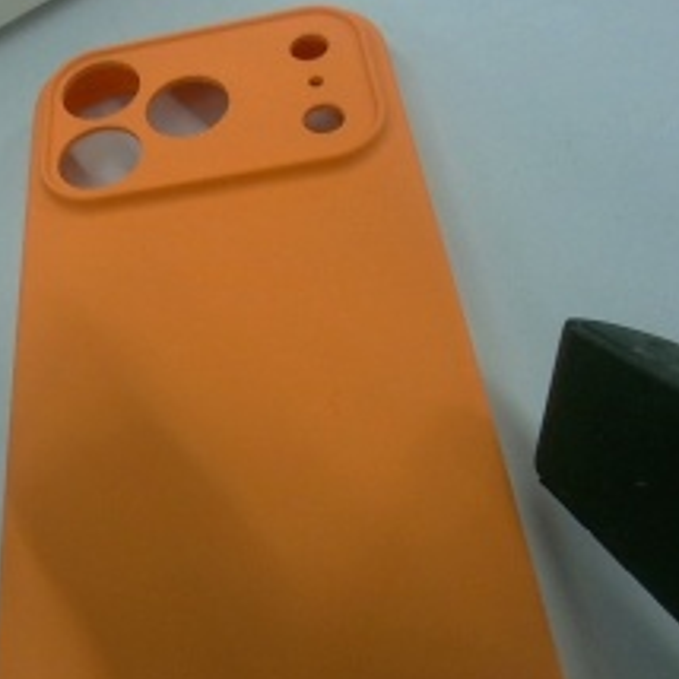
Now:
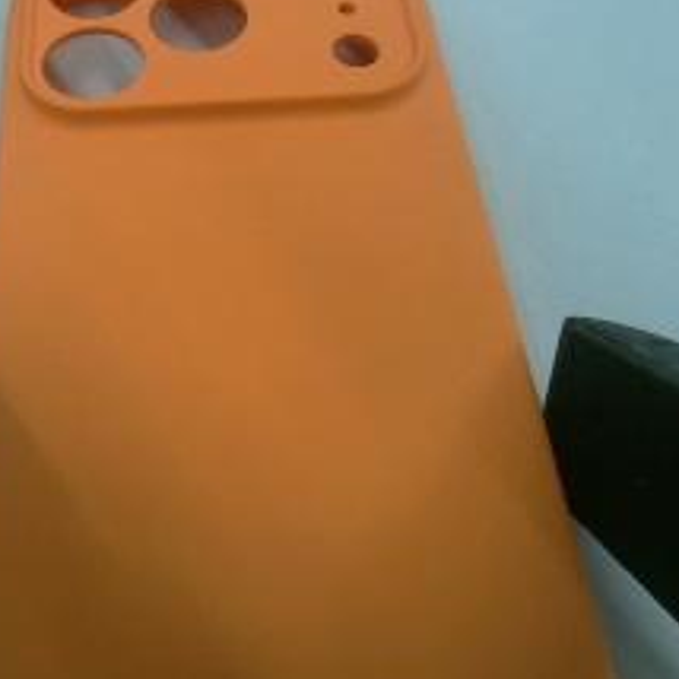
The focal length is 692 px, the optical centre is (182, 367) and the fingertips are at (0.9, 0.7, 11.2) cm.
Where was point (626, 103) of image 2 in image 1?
[596, 130]
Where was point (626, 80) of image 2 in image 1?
[595, 108]
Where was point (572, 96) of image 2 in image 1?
[542, 130]
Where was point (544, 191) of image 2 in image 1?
[516, 221]
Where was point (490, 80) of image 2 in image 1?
[462, 124]
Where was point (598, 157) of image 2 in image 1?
[569, 184]
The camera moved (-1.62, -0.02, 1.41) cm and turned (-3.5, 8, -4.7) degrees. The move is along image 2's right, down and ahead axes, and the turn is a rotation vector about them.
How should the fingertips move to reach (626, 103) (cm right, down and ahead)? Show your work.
Match in image 1: (596, 130)
Lens distortion: small
With the camera's turn undone = (596, 130) rotated by (3.5, -8, 4.7) degrees = (499, 130)
Parallax in x = 499 − 626 = -127 px
Pixels from centre = 499 − 182 = 317 px
Depth = (focal length × move right − pixels from centre × move ahead) / parallax = (692 × (-1.62) − 317 × 1.41) / (-127) = (-1121.04 − 446.97) / (-127) = -1568.01 / (-127) = 12.3 cm
Right of the camera = (x − centre x) × depth / focal length = (626 − 182) × 12.3 / 692 = 7.9 cm
Down from the camera = (y − centre y) × depth / focal length = (103 − 367) × 12.3 / 692 = -4.7 cm
From the fingertips = (right, down, depth) − fingertips = (7.9, -4.7, 12.3) − (0.9, 0.7, 11.2) = (7.0, -5.4, 1.1) cm
If I closed now, would that point be between the fingertips? no
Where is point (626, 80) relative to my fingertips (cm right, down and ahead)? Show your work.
Match in image 1: (595, 108)
Lens distortion: small
With the camera's turn undone = (595, 108) rotated by (3.5, -8, 4.7) degrees = (501, 109)
Parallax in x = 501 − 626 = -125 px
Pixels from centre = 501 − 182 = 319 px
Depth = (focal length × move right − pixels from centre × move ahead) / parallax = (692 × (-1.62) − 319 × 1.41) / (-125) = (-1121.04 − 449.79) / (-125) = -1570.83 / (-125) = 12.6 cm
Right of the camera = (x − centre x) × depth / focal length = (626 − 182) × 12.6 / 692 = 8.1 cm
Down from the camera = (y − centre y) × depth / focal length = (80 − 367) × 12.6 / 692 = -5.2 cm
From the fingertips = (right, down, depth) − fingertips = (8.1, -5.2, 12.6) − (0.9, 0.7, 11.2) = (7.2, -5.9, 1.4) cm
If I closed now, would that point be between the fingertips? no
